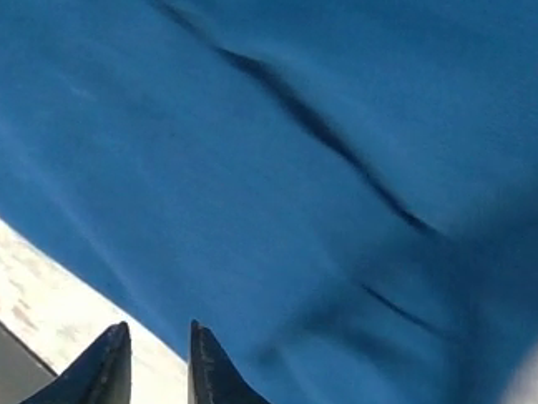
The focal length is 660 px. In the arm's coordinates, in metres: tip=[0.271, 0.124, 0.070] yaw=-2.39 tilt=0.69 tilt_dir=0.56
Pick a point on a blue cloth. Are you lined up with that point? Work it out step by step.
Blue cloth: pixel (354, 117)
Where the gripper would land if lowered straight down: (277, 232)
Offset right in the image ≈ 0.016 m
Offset up in the image ≈ 0.042 m
Image right, in the arm's axes = (cos(yaw), sin(yaw)) = (cos(-2.39), sin(-2.39)) = (-0.731, -0.683)
Image up, in the arm's axes = (-sin(yaw), cos(yaw)) = (0.683, -0.731)
Move = offset right × image right + offset up × image up = 0.016 × (-0.731, -0.683) + 0.042 × (0.683, -0.731) = (0.017, -0.042) m
Target = tip + move = (0.271, 0.124) + (0.017, -0.042) = (0.288, 0.082) m
Length of the move = √(0.017² + (-0.042)²) = 0.045 m
Lined up (within 0.02 m)? 0.045 ≥ 0.02, so no
